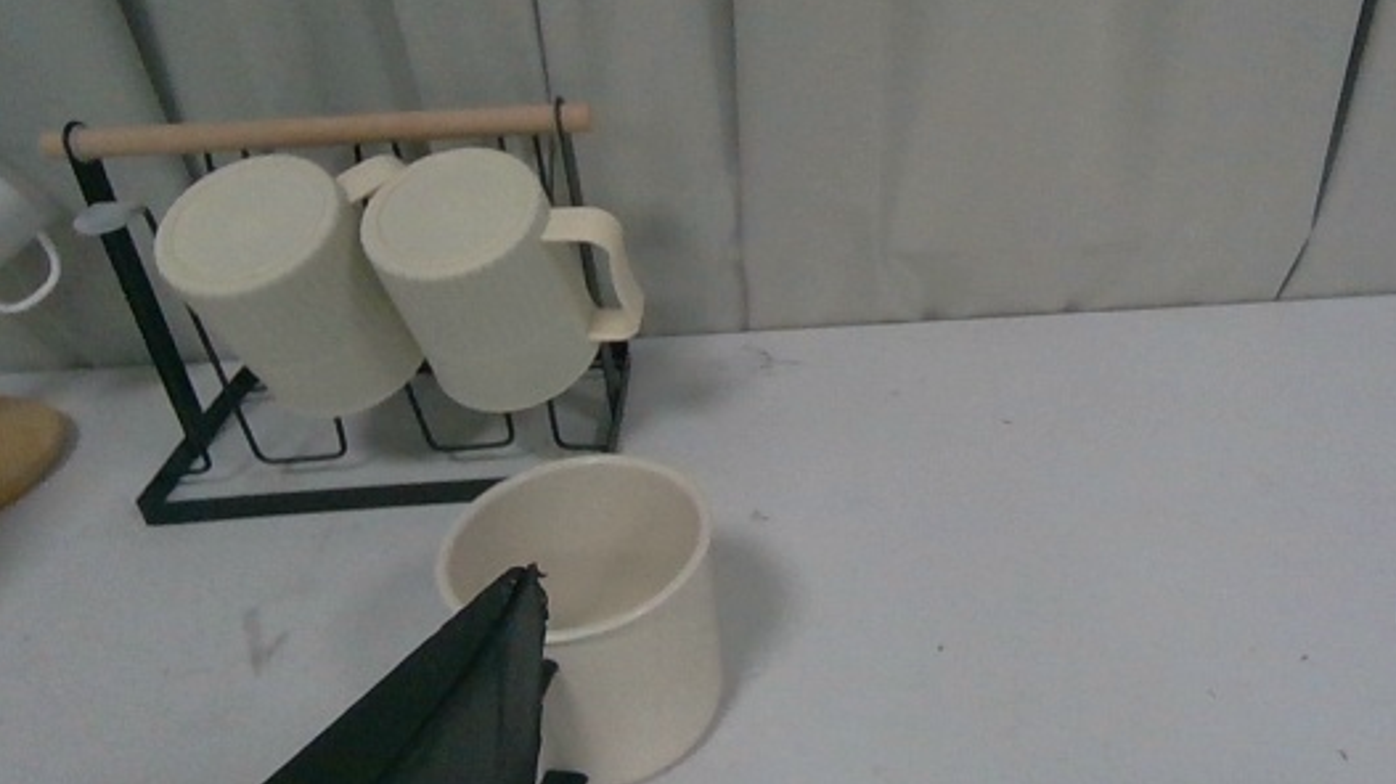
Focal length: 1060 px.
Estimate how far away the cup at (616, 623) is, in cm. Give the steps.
True size ≈ 11.7 cm
Opposite edges: (527, 473), (690, 746)
Size in pixels = √((690 - 527)² + (746 - 473)²) = 318 px
Depth = focal length · true size / size in pixels = 1060 · 11.7 / 318 = 39.0 cm
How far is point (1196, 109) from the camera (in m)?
0.584
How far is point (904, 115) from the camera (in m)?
0.571
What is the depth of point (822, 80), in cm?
55.0
